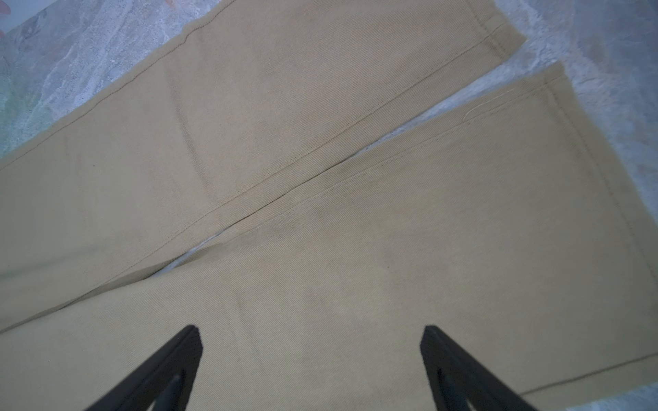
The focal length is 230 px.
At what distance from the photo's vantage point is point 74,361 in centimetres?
25.9

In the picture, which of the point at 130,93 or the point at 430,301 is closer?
the point at 430,301

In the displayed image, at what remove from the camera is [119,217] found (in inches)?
10.49

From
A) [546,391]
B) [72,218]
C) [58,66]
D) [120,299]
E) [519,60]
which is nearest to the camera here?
[546,391]

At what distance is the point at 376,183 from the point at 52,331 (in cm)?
39.0

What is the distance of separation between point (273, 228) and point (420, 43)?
215 millimetres

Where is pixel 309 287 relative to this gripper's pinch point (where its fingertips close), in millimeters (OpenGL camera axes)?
(-7, -20, -118)

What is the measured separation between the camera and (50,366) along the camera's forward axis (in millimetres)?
265

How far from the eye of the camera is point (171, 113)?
26.8 cm

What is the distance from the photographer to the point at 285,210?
0.744 feet

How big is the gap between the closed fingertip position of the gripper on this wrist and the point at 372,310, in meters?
0.120

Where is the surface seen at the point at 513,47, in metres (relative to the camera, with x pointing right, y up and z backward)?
(0.169, 0.127, -0.198)

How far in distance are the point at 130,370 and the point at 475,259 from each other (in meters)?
0.354

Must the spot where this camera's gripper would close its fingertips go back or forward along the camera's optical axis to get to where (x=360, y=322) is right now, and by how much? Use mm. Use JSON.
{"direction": "forward", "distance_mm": 106}

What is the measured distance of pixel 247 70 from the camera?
25.2 cm

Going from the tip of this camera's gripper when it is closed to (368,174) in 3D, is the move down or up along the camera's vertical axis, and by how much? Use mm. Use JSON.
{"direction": "up", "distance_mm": 77}

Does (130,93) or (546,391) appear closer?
(546,391)

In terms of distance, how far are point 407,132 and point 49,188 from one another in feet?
1.427

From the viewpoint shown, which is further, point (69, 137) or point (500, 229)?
point (69, 137)

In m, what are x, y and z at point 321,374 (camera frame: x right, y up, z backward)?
(0.004, -0.139, -0.203)

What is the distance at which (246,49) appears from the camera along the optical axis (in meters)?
0.256

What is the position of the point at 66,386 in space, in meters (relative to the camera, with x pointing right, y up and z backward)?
(-0.280, -0.190, -0.258)

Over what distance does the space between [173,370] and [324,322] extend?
0.490 feet

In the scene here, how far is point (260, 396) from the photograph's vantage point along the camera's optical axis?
213 mm

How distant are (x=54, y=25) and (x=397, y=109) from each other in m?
0.494

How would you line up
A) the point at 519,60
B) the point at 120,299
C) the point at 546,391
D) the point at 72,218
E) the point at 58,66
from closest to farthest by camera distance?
the point at 546,391 → the point at 519,60 → the point at 120,299 → the point at 72,218 → the point at 58,66

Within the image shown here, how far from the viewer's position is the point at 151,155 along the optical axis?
0.267 meters
